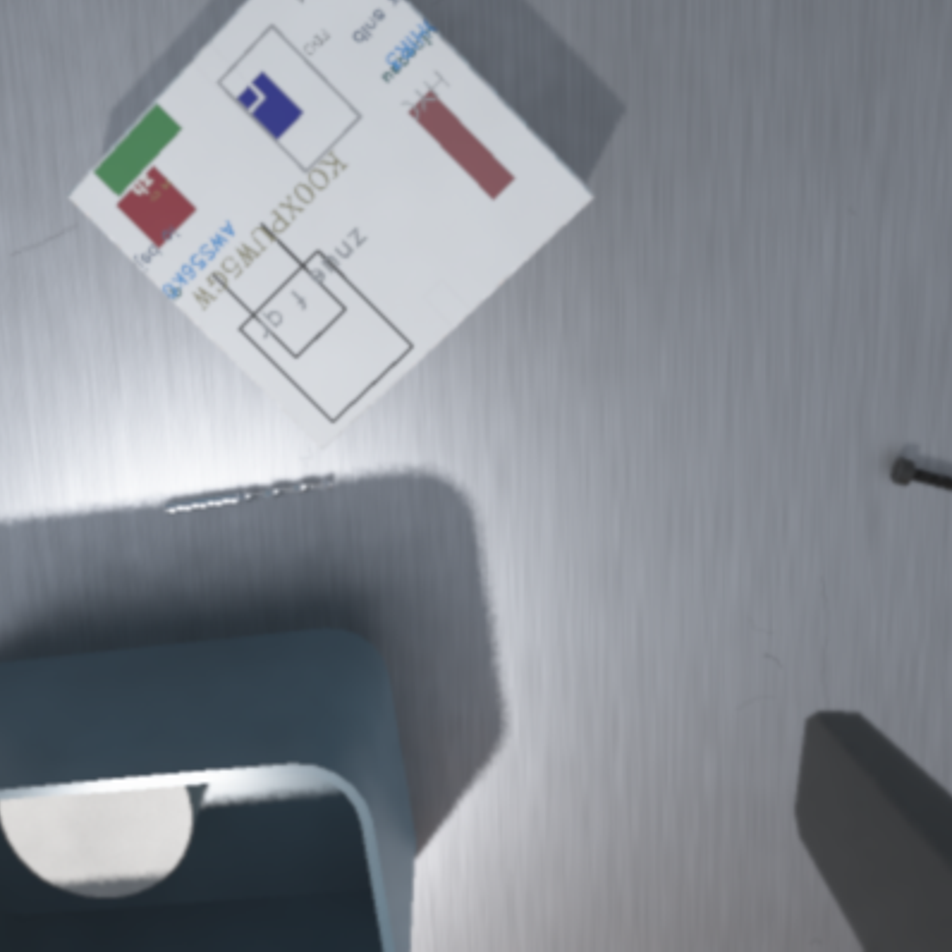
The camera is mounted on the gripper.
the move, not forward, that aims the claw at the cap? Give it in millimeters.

Needs 62 mm to the left and 154 mm down to point at the cap.

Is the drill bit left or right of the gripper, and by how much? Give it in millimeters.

My estimate is 21 mm to the left.

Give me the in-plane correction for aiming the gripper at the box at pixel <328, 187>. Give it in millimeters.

Shift 4 mm to the right and 38 mm up.

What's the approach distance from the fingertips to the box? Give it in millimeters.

206 mm.

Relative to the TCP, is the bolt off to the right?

Yep

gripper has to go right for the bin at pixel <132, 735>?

Nope

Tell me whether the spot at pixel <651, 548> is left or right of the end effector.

I'm going with right.

